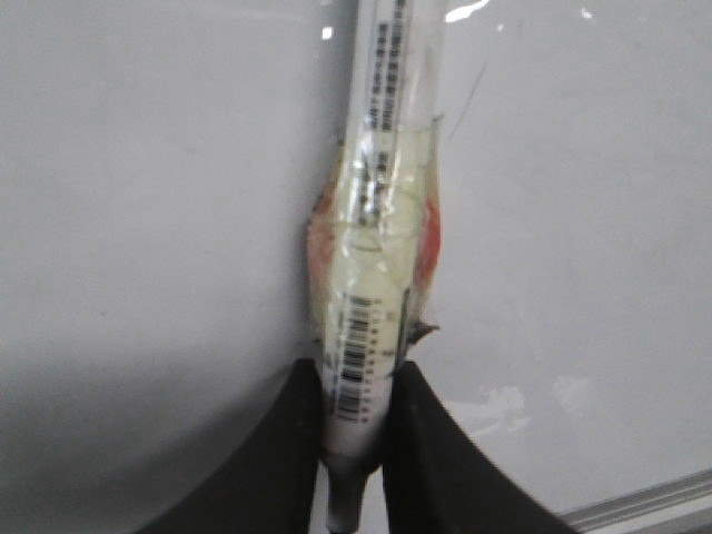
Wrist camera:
1. What's the depth to the marker near (383, 224)? In cm, please.
about 9 cm
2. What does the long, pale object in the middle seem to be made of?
It seems to be made of plastic.
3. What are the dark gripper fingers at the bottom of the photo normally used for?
They are normally used for grasping and holding objects.
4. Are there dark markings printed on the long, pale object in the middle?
Yes, there are dark markings along the long, pale object.
5. Based on this photo, what's the distance between the marker near (383, 224) and the surface at (43, 408)? In cm, please.
about 9 cm
